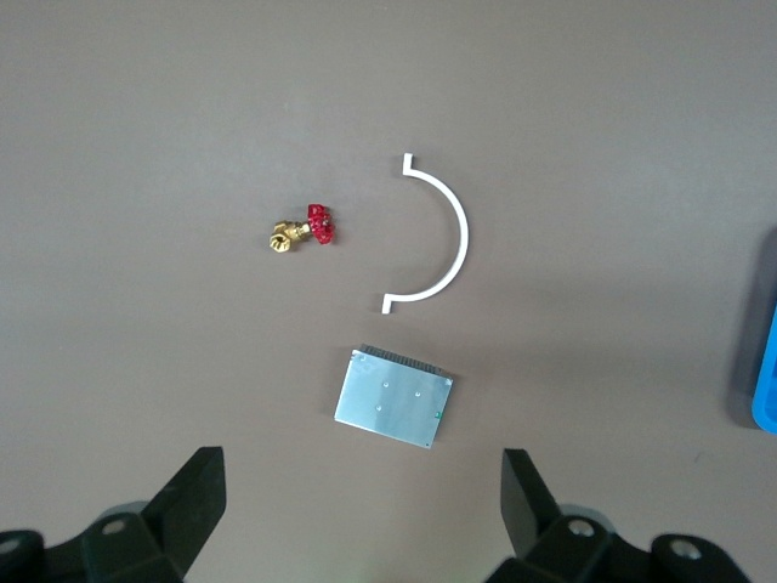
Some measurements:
The red-handled brass valve sideways from the fingers: how far?
[A] left by 7.7 cm
[B] right by 7.7 cm
Answer:
[A]
Tell me how much farther the gripper must advance to line up with the red-handled brass valve.
[A] 26.5 cm
[B] 40.9 cm
[C] 17.1 cm
[D] 11.1 cm
Answer:
[B]
